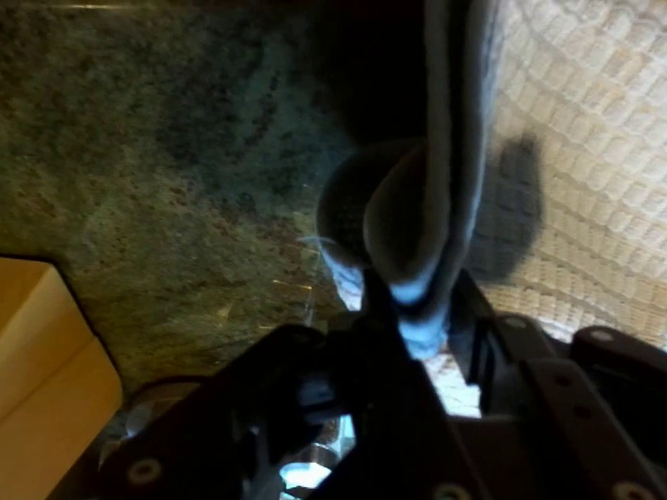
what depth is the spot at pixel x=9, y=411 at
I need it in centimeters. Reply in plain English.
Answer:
The depth is 33.0 cm.
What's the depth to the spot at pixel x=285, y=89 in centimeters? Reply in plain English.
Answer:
The camera is 25.9 cm from the spot at pixel x=285, y=89.
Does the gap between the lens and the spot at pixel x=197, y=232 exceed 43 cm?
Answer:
no
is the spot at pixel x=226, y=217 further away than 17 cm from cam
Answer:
yes
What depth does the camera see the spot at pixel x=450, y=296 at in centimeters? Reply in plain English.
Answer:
Close to 15.5 cm.
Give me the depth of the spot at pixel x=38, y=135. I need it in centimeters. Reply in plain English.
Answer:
The depth is 29.5 cm.
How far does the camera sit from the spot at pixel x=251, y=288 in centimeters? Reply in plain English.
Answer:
The spot at pixel x=251, y=288 sits about 36.7 cm away.
